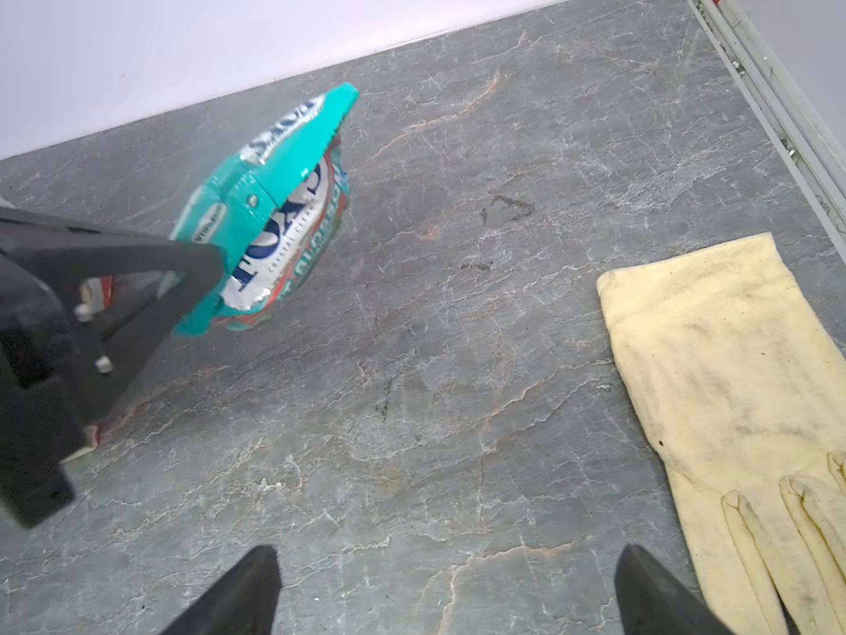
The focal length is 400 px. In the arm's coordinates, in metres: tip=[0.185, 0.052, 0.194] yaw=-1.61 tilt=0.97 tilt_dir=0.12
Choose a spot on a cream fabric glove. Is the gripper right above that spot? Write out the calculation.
Cream fabric glove: at (815, 523)
Going straight down, the gripper lands at: (505, 565)
Error right in the image ≈ 0.176 m
Error up in the image ≈ 0.020 m
Image right, in the arm's axes = (cos(yaw), sin(yaw)) = (cos(-1.61), sin(-1.61)) = (-0.039, -0.999)
Image up, in the arm's axes = (-sin(yaw), cos(yaw)) = (0.999, -0.039)
Move = error right × image right + error up × image up = 0.176 × (-0.039, -0.999) + 0.020 × (0.999, -0.039) = (0.013, -0.177) m
Target = tip + move = (0.185, 0.052) + (0.013, -0.177) = (0.198, -0.125) m
Length of the move = √(0.013² + (-0.177)²) = 0.177 m
Lined up (within 0.02 m)? 0.177 ≥ 0.02, so no
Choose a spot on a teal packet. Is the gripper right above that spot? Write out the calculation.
Teal packet: at (268, 205)
Going straight down, the gripper lands at: (505, 565)
Error right in the image ≈ -0.081 m
Error up in the image ≈ 0.135 m
Image right, in the arm's axes = (cos(yaw), sin(yaw)) = (cos(-1.61), sin(-1.61)) = (-0.039, -0.999)
Image up, in the arm's axes = (-sin(yaw), cos(yaw)) = (0.999, -0.039)
Move = error right × image right + error up × image up = -0.081 × (-0.039, -0.999) + 0.135 × (0.999, -0.039) = (0.138, 0.076) m
Target = tip + move = (0.185, 0.052) + (0.138, 0.076) = (0.323, 0.128) m
Length of the move = √(0.138² + 0.076²) = 0.158 m
Lined up (within 0.02 m)? 0.158 ≥ 0.02, so no
